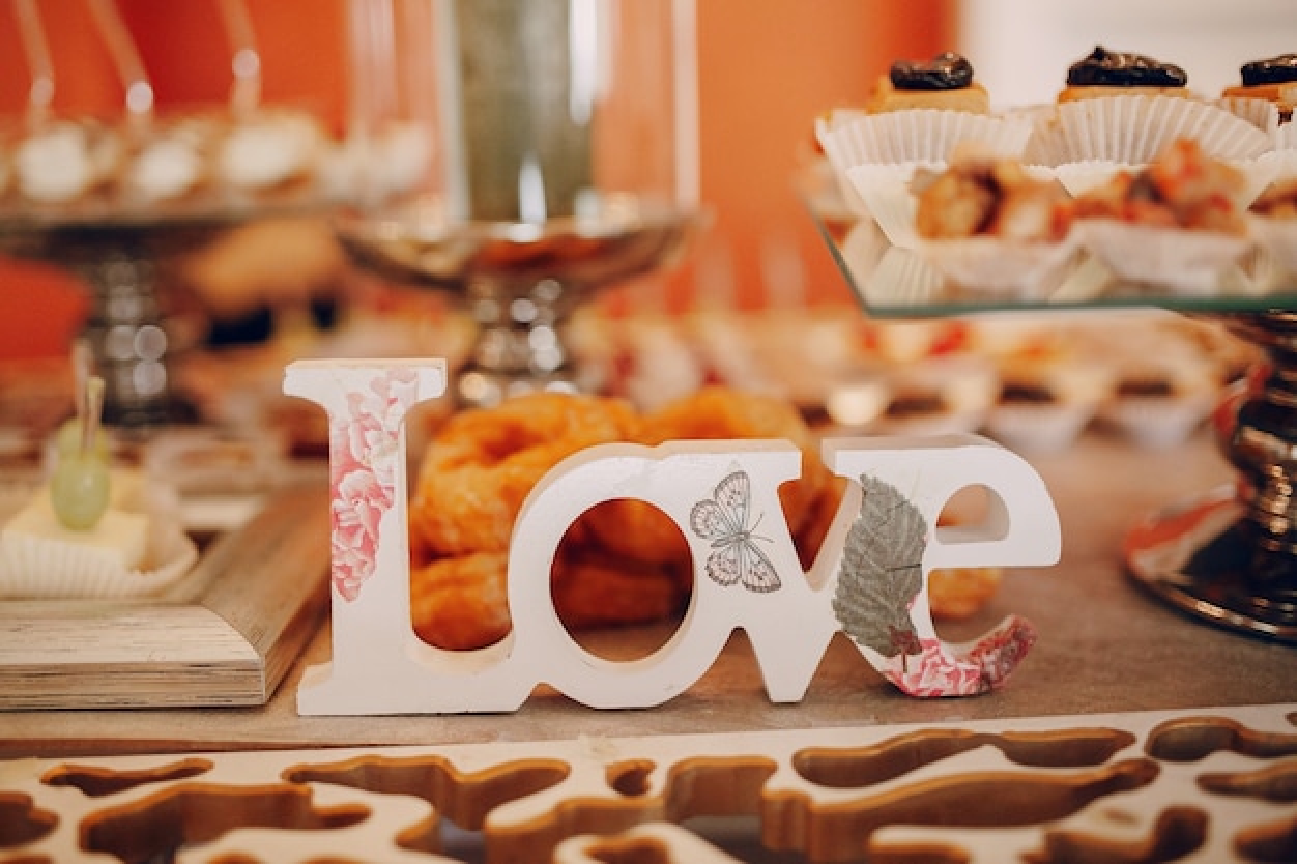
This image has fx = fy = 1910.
Q: How distant is the white cupcake in liner at (1142, 131) from the white wooden love letters at (719, 548) in centimetres?
A: Roughly 18.4 centimetres.
Q: What's the depth to the white wooden love letters at (719, 548) in centimetres?
A: Roughly 55.5 centimetres.
Q: How long is the white wooden love letters at (719, 548), measured along its longest visible side in centimetres?
A: Roughly 21.0 centimetres.
